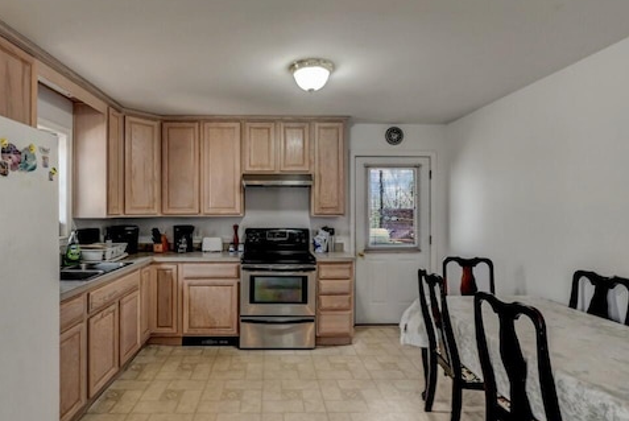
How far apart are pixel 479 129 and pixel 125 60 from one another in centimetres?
325

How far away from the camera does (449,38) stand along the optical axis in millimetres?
2270

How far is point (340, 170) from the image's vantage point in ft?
13.5

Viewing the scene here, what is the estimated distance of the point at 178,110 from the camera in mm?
3631

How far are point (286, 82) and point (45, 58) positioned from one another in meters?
1.65

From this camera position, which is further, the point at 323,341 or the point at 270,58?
the point at 323,341

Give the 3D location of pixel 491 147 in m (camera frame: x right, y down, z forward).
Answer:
(1.61, -0.59, 3.68)

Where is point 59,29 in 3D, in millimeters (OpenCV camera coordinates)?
(-1412, -1003, 1912)

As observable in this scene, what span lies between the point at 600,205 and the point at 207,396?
9.49 ft

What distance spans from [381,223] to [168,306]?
2.57 metres

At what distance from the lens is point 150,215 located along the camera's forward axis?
3737 mm

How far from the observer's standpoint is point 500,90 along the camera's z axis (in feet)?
10.9

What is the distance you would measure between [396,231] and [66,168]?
3550 millimetres

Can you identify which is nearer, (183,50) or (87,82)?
(183,50)

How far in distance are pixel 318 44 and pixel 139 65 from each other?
4.11 ft

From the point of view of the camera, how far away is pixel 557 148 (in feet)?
9.42

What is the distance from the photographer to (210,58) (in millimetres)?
2390

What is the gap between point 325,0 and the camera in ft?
5.84

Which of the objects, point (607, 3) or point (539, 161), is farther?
point (539, 161)

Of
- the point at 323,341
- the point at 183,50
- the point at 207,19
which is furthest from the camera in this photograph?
the point at 323,341

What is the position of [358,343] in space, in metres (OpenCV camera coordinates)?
(0.42, 1.36, 3.88)

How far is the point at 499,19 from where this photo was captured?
2.05 metres

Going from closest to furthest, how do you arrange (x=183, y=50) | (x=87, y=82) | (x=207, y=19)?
(x=207, y=19), (x=183, y=50), (x=87, y=82)
